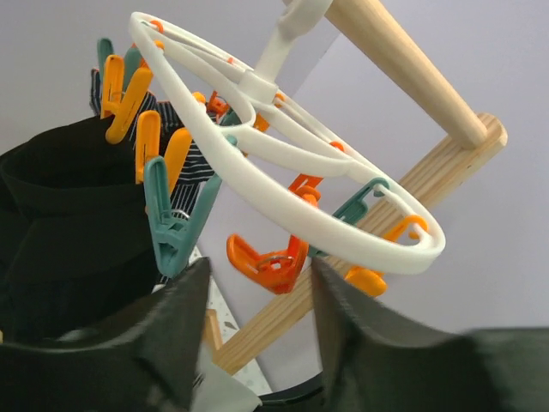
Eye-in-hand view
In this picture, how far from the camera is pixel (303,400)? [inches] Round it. Roughly 11 in from the viewpoint.
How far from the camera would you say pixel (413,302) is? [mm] 519 mm from the camera.
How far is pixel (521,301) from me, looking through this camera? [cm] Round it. The camera is 43 cm from pixel (521,301).
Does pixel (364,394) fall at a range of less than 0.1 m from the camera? Yes
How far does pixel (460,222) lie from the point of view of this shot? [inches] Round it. Estimated at 19 in.
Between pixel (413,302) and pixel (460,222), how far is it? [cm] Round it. roughly 14 cm
